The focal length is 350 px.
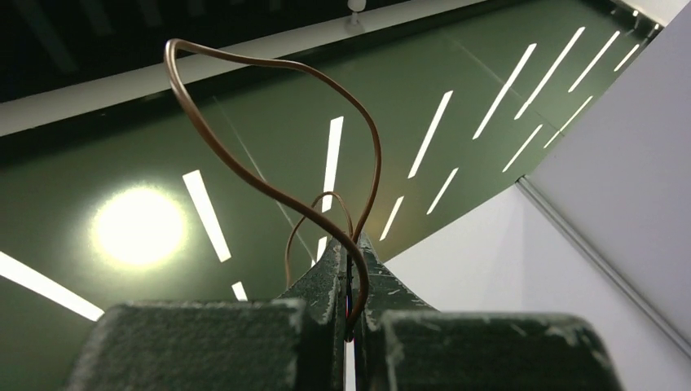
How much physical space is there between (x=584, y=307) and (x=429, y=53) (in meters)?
1.57

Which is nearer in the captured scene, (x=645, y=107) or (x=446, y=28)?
(x=645, y=107)

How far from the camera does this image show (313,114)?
1576mm

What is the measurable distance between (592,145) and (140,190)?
4.717 feet

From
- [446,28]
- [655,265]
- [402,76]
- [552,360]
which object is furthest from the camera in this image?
[446,28]

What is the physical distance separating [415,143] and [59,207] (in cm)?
143.3

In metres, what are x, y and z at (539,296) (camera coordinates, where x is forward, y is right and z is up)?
(0.903, 0.485, -0.262)

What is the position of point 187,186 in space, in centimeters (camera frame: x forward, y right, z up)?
(129.8, -60.5, 3.2)

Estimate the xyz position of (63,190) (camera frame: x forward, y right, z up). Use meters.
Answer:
(1.257, -1.038, 0.019)

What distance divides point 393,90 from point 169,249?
4.207ft

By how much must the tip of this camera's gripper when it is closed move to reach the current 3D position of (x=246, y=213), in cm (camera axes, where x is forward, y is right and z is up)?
(112.5, -37.9, -4.4)

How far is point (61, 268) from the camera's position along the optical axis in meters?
1.12

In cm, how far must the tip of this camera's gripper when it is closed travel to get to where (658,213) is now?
95.0

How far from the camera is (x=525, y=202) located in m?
1.05

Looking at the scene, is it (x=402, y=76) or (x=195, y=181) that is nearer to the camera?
(x=195, y=181)

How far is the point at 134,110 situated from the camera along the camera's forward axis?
145.9 centimetres

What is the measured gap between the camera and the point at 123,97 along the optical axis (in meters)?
1.49

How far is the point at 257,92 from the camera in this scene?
159.7cm

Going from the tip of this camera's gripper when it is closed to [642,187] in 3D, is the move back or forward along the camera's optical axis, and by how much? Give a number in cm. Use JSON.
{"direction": "forward", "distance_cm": 64.9}

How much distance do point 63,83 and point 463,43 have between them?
2031 millimetres

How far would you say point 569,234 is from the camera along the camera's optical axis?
3.232ft

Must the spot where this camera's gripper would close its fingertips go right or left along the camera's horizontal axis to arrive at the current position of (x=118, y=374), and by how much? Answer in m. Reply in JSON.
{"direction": "left", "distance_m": 0.020}

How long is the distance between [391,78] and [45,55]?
1.52m

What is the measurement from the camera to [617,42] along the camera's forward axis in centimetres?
227.0

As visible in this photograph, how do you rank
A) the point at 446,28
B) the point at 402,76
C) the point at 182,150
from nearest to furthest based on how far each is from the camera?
the point at 182,150, the point at 402,76, the point at 446,28

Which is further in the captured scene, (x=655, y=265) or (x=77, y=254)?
(x=77, y=254)

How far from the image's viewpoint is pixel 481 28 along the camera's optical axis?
218.3cm
